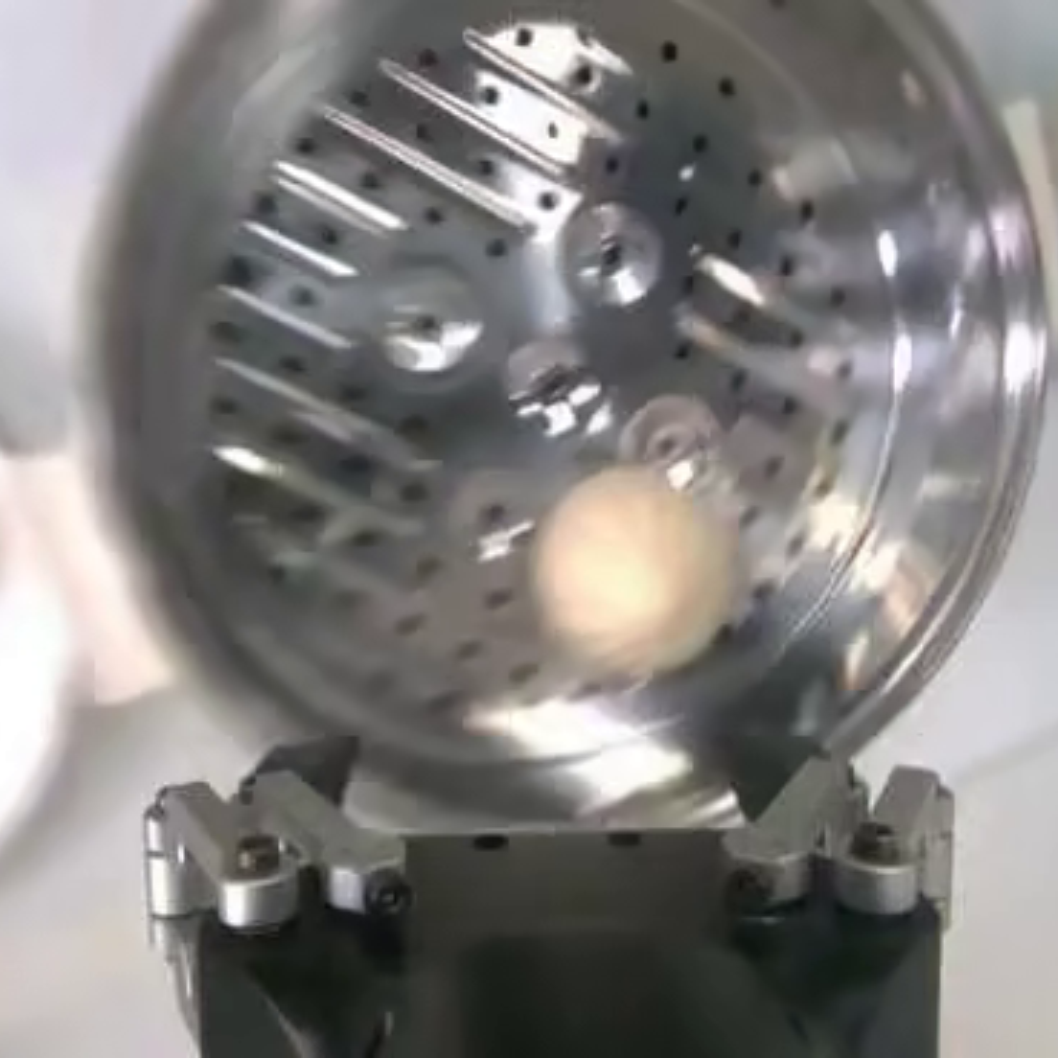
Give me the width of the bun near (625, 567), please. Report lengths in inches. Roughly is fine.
3 inches.
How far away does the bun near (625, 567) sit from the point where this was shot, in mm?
336 millimetres.
